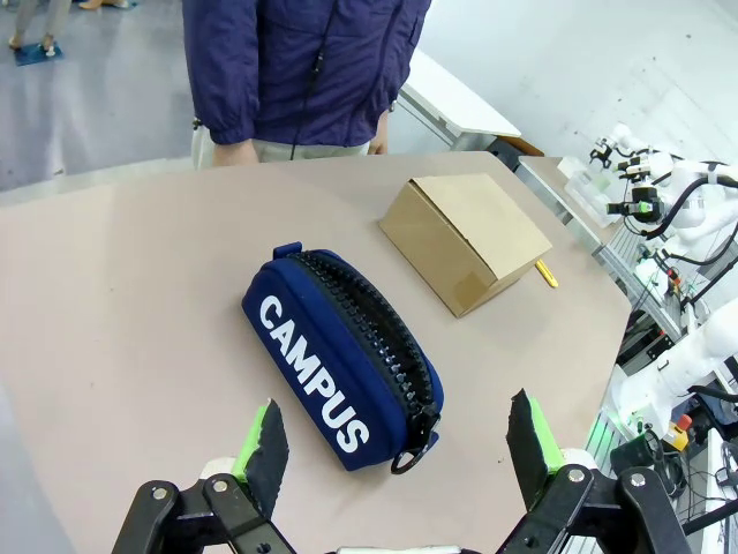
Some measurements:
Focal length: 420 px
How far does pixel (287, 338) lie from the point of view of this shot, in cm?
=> 36.0 centimetres
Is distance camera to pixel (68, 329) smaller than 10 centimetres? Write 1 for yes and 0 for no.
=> 0
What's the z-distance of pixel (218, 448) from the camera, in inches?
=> 12.0 inches
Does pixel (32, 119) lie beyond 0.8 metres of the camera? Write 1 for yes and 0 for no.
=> 1
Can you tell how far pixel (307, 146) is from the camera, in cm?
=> 70.1 centimetres
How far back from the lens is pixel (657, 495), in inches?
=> 3.0 inches
